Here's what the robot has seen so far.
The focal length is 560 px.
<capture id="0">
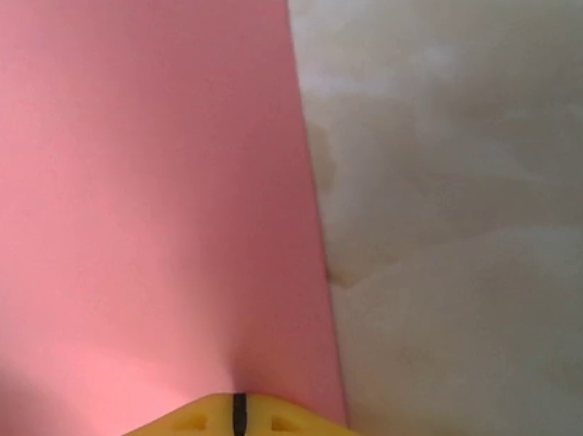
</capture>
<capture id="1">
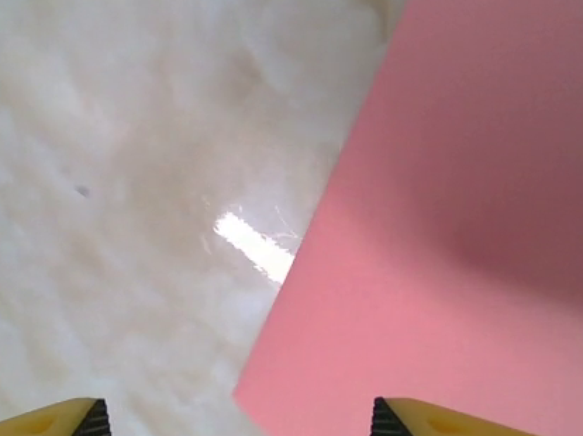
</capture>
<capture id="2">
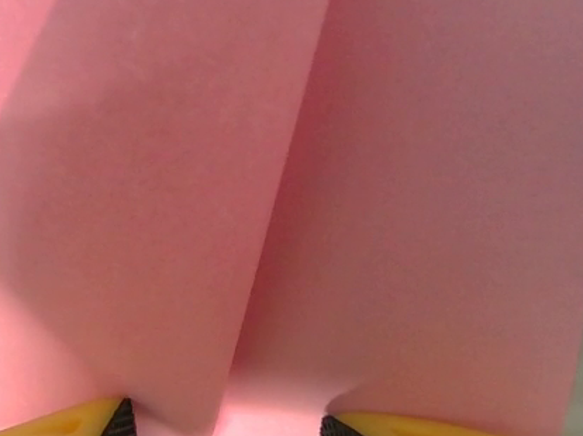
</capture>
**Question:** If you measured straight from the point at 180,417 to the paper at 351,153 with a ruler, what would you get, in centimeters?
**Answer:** 5.7 centimeters

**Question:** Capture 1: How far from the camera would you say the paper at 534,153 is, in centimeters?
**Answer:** 12.4 centimeters

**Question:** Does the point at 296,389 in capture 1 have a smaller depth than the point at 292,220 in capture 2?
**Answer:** No

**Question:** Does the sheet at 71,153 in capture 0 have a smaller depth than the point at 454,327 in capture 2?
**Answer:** No

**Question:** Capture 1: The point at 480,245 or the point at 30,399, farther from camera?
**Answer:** The point at 30,399

